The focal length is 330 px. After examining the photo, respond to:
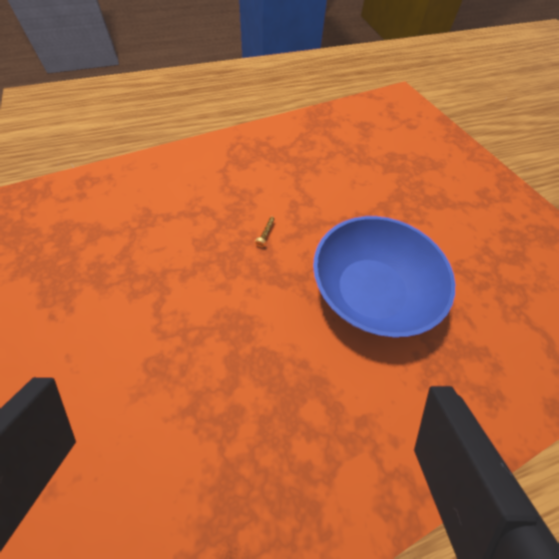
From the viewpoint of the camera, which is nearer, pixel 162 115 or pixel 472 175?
pixel 472 175

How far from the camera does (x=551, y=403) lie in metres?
0.232

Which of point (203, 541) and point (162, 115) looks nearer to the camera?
point (203, 541)

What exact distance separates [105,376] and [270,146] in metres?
0.278

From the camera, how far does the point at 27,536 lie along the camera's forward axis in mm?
184

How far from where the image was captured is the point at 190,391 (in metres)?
0.227

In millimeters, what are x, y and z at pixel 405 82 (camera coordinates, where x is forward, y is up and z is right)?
(440, 266, 171)

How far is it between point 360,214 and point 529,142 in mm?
247

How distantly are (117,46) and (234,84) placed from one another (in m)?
1.854

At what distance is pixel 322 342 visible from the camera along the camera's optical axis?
24.8 cm

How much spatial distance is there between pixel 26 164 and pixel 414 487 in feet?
1.453

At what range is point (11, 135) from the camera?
35.5 cm

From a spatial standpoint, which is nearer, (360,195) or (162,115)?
(360,195)

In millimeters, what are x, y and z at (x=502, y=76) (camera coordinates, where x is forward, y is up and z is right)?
(459, 286, 314)

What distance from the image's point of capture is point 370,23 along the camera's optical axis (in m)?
1.976

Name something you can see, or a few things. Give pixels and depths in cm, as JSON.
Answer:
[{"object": "bolt", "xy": [262, 239], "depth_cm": 28.5}, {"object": "bowl", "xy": [384, 277], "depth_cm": 27.6}]

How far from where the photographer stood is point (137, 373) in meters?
0.231

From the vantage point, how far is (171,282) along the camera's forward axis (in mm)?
270
